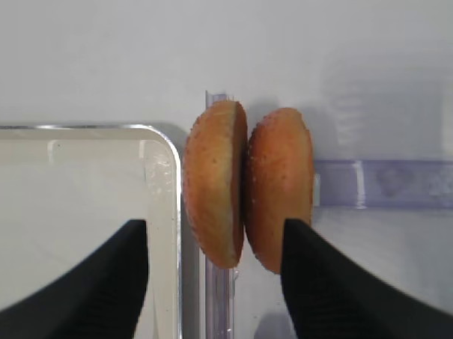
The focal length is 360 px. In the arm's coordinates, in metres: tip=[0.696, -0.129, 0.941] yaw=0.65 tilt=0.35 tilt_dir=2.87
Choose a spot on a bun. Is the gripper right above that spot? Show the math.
Bun: at (214, 155)
Going straight down, the gripper lands at: (234, 214)
Error right in the picture ≈ -0.010 m
Error up in the picture ≈ 0.026 m
Picture right, in the arm's axes = (cos(yaw), sin(yaw)) = (cos(0.65), sin(0.65)) = (0.796, 0.605)
Picture up, in the arm's axes = (-sin(yaw), cos(yaw)) = (-0.605, 0.796)
Move = error right * picture right + error up * picture up = -0.010 * (0.796, 0.605) + 0.026 * (-0.605, 0.796) = (-0.024, 0.015) m
Target = tip + move = (0.696, -0.129) + (-0.024, 0.015) = (0.672, -0.114) m
Distance to move = sqrt((-0.024)^2 + 0.015^2) = 0.028 m
Lined up (within 0.02 m)? 0.028 >= 0.02, so no
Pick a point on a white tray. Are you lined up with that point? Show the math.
White tray: at (56, 188)
Going straight down, the gripper lands at: (234, 214)
Error right in the picture ≈ -0.161 m
Error up in the picture ≈ -0.011 m, after correcting for the viewing angle (in raw pixels, the point is above the landing spot)
Picture right, in the arm's axes = (cos(yaw), sin(yaw)) = (cos(0.65), sin(0.65)) = (0.796, 0.605)
Picture up, in the arm's axes = (-sin(yaw), cos(yaw)) = (-0.605, 0.796)
Move = error right * picture right + error up * picture up = -0.161 * (0.796, 0.605) + (-0.011) * (-0.605, 0.796) = (-0.122, -0.106) m
Target = tip + move = (0.696, -0.129) + (-0.122, -0.106) = (0.574, -0.235) m
Distance to move = sqrt((-0.122)^2 + (-0.106)^2) = 0.162 m
Lined up (within 0.02 m)? 0.162 >= 0.02, so no
